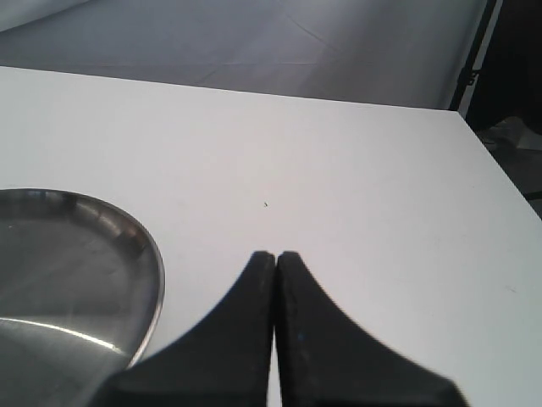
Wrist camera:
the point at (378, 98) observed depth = 1005 mm
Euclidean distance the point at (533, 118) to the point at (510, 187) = 576 mm
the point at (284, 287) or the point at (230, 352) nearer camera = the point at (230, 352)
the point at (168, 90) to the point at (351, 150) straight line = 285 mm
